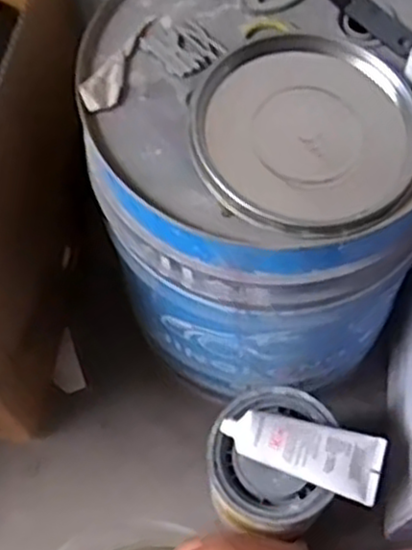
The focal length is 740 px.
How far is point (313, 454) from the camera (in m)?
0.560
